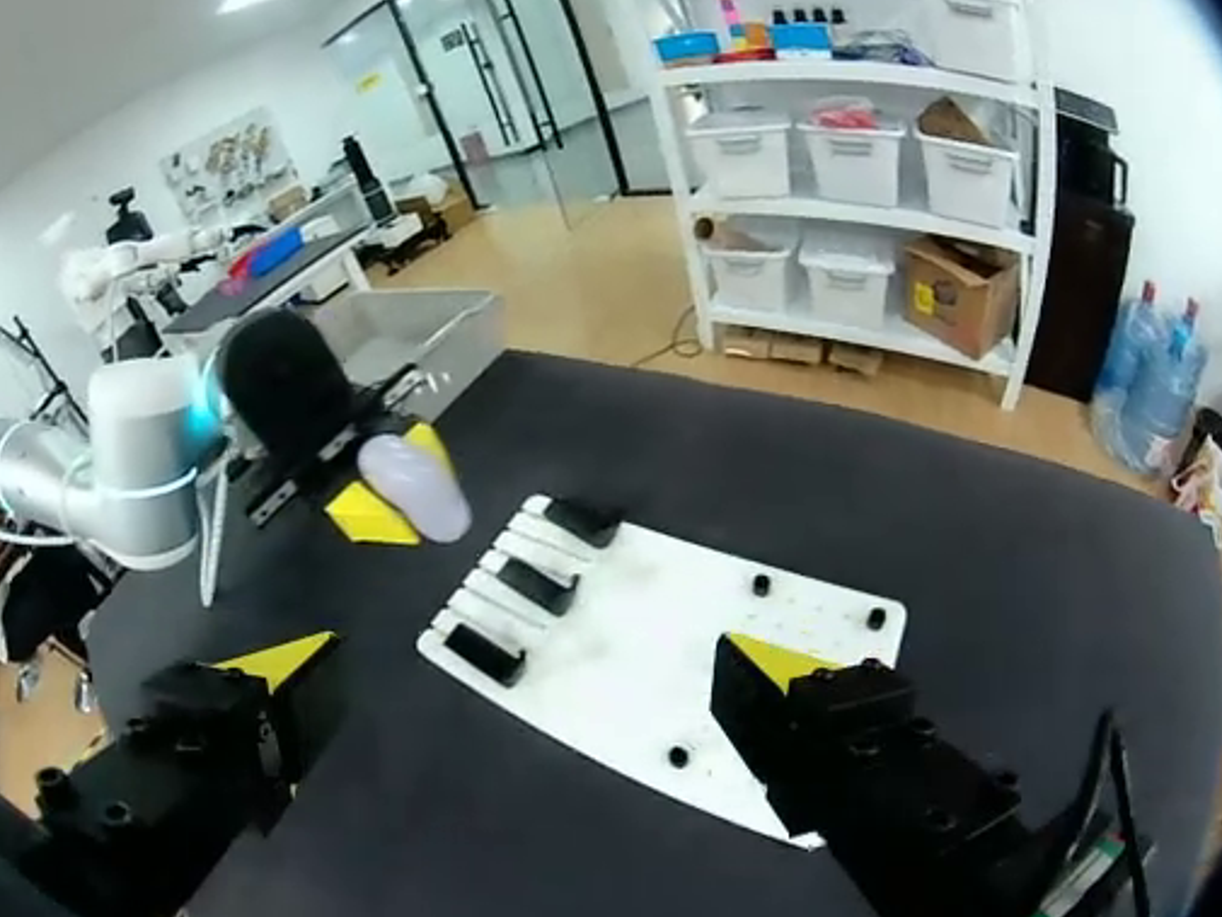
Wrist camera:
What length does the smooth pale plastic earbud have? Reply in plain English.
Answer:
close to 5.7 cm
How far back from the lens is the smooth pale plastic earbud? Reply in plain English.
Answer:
20.8 cm or so.
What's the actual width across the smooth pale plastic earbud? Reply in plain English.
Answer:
My estimate is 2.8 cm.
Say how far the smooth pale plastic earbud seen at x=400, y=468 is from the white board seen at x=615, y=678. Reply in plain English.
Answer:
Just about 18.3 cm.
